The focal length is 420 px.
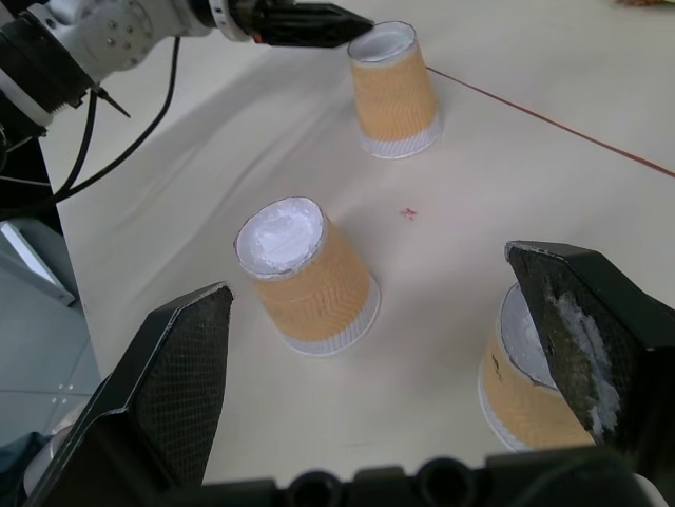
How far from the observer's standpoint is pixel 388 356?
0.256 metres

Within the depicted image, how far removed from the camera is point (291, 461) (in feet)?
0.764

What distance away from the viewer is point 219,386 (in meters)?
0.088

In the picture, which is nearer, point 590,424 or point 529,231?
point 590,424

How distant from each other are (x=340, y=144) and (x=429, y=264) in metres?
0.156

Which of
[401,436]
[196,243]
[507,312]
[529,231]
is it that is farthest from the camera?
[196,243]

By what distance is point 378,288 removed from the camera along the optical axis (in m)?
0.277

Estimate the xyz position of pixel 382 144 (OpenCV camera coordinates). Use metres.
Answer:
(0.041, -0.089, 0.342)

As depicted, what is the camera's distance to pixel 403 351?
0.256 meters

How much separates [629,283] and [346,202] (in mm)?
278

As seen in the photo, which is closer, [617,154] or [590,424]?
[590,424]

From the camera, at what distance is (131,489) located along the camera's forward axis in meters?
0.062

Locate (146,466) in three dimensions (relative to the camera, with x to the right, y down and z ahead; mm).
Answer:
(-28, 33, 63)

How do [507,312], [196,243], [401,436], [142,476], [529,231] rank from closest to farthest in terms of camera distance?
[142,476] → [507,312] → [401,436] → [529,231] → [196,243]

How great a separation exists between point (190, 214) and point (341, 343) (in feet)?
0.649

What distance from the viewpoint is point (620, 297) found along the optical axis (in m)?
0.065

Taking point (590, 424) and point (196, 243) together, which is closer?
point (590, 424)

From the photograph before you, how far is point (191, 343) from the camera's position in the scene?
7.7 centimetres

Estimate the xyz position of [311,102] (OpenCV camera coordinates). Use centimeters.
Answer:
(-2.1, -15.6, 43.3)

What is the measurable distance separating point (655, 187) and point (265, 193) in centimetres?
29.2

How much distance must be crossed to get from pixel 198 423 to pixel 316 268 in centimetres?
14.5

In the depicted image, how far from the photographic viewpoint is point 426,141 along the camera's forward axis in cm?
34.6

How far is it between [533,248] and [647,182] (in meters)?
0.265
